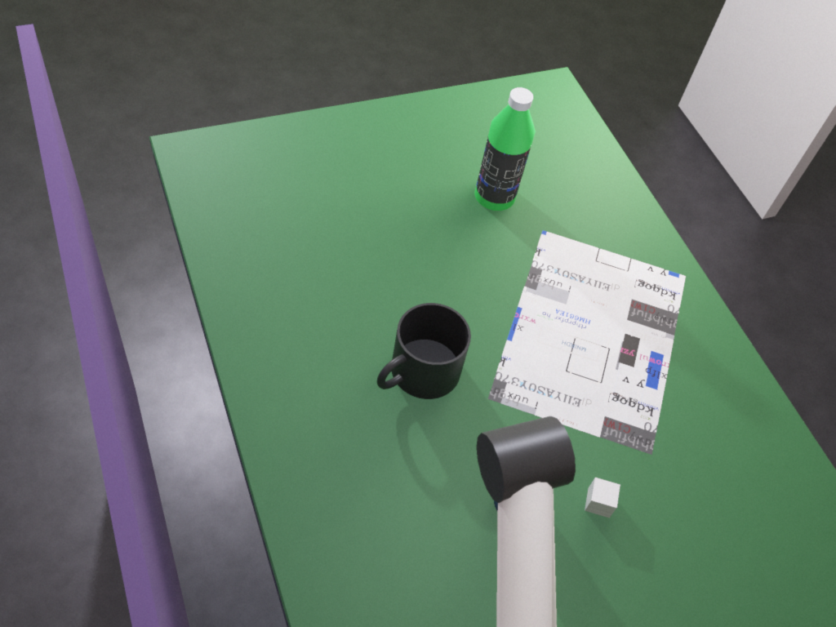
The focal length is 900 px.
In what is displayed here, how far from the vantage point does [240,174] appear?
128.5 centimetres

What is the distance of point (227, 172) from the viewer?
1.28 m

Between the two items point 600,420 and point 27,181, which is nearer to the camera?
point 600,420

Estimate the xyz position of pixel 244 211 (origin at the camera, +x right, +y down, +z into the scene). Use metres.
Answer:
(-0.240, -0.141, 1.246)

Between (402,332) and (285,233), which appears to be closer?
(402,332)

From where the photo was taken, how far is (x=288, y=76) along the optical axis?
242.1cm

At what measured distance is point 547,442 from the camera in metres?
0.66

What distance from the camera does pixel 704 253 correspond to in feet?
7.29

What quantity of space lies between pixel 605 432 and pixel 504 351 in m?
0.16

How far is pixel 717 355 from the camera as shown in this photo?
47.06 inches

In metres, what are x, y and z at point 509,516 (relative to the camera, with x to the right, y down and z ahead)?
(0.066, 0.147, 0.654)

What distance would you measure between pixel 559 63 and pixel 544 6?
258 mm

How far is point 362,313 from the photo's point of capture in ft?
3.84

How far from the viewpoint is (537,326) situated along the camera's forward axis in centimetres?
119.0

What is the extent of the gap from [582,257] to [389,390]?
35.5 centimetres

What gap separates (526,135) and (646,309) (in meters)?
0.29

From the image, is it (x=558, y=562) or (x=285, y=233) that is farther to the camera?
(x=285, y=233)

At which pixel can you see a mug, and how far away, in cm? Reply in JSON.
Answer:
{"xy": [429, 343], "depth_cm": 115.0}
